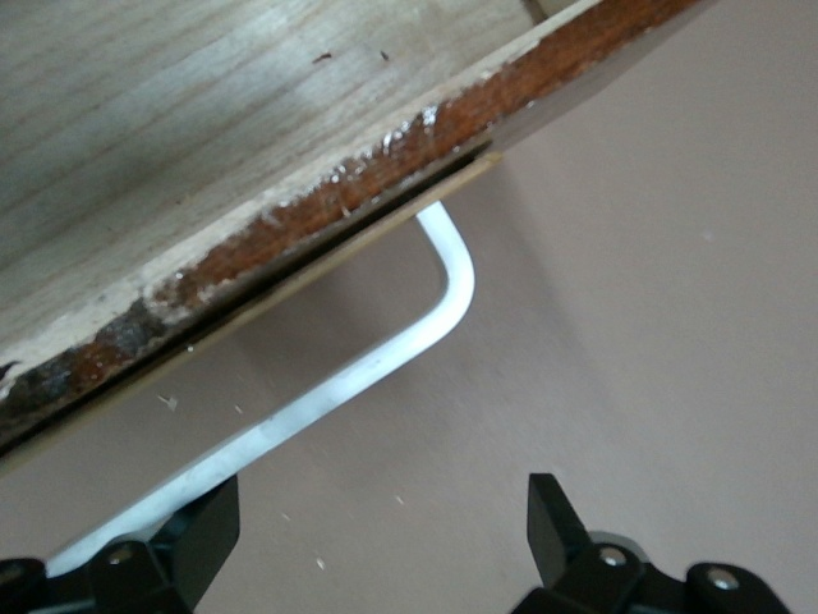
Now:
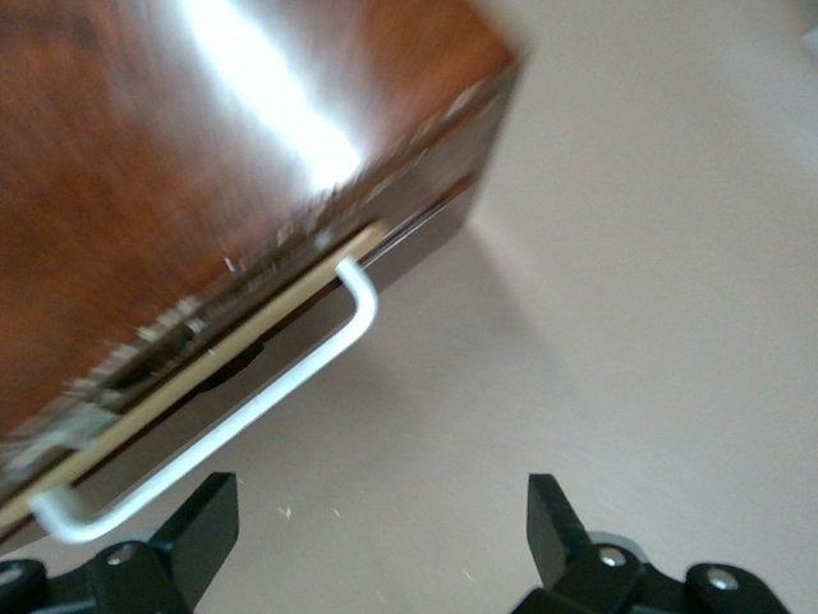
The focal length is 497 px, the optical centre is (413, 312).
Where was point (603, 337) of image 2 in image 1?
[611, 227]
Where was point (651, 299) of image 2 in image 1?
[675, 189]
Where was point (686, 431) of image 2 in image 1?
[691, 357]
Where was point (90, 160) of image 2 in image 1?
out of view
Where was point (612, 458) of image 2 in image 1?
[599, 379]
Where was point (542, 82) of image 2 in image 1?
out of view
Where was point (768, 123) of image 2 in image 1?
out of view
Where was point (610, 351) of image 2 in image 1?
[616, 246]
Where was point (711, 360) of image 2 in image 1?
[734, 274]
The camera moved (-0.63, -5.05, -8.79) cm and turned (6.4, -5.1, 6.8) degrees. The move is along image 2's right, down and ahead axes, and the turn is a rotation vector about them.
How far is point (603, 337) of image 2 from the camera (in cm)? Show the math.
Same point in image 1: (611, 227)
Lens distortion: small
Without the rotation = (611, 227) rotated by (-6.4, 5.1, -6.8) degrees = (652, 255)
Disparity in y = 255 - 337 = -82 px
Pixels from centre = 255 - 312 = -57 px
Depth = (focal length * move down - pixels from centre * move ahead) / disparity = (497 * (-5.05) - (-57) * (-8.79)) / (-82) = (-2509.85 - 501.03) / (-82) = -3010.88 / (-82) = 36.7 cm
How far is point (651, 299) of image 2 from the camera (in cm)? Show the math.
Same point in image 1: (675, 189)
Lens distortion: small
Without the rotation = (675, 189) rotated by (-6.4, 5.1, -6.8) degrees = (713, 208)
Disparity in y = 208 - 299 = -91 px
Pixels from centre = 208 - 312 = -104 px
Depth = (focal length * move down - pixels from centre * move ahead) / disparity = (497 * (-5.05) - (-104) * (-8.79)) / (-91) = (-2509.85 - 914.16) / (-91) = -3424.01 / (-91) = 37.6 cm
